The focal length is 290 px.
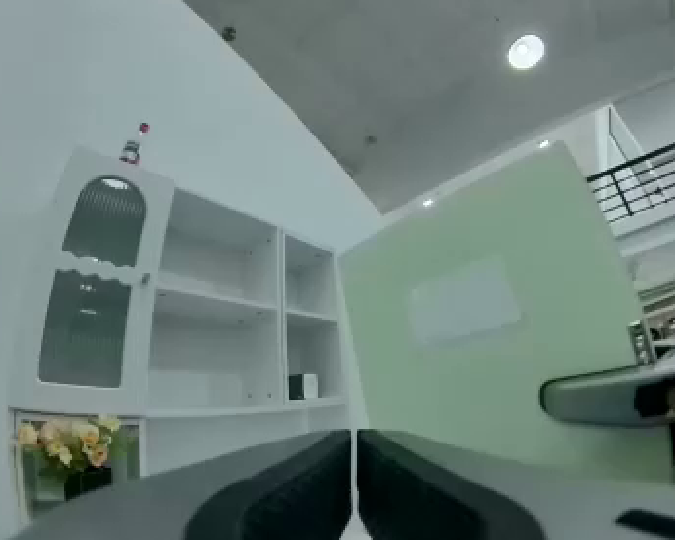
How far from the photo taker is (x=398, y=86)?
3946 millimetres

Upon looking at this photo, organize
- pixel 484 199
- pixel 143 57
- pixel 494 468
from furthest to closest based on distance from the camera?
1. pixel 143 57
2. pixel 484 199
3. pixel 494 468

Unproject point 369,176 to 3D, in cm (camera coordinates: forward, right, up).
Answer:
(526.9, 58.5, 173.1)

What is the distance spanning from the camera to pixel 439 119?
4363 millimetres

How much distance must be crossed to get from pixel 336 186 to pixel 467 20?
339.3 centimetres

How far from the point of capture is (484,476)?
0.062 meters

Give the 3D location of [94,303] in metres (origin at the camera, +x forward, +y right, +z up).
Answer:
(0.566, -0.556, -0.072)

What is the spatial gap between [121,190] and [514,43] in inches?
194.79

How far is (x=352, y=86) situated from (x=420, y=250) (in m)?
4.547

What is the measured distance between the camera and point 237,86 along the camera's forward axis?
5.103 ft

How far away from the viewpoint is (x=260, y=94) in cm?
170.3

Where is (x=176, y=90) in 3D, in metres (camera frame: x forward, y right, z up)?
(1.207, -0.778, 0.868)

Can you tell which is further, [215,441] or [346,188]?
[346,188]

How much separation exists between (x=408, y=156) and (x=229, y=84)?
13.009 ft

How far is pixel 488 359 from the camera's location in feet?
0.626

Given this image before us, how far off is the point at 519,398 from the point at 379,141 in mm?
5200

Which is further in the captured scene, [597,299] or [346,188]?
[346,188]

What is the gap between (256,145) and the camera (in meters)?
1.511

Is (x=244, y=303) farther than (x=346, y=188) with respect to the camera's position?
No

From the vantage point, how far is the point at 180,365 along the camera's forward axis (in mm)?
878

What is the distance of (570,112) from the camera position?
3.890 metres

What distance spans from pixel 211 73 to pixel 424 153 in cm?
416.2

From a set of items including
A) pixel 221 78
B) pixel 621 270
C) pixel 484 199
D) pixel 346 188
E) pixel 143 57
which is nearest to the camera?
pixel 621 270
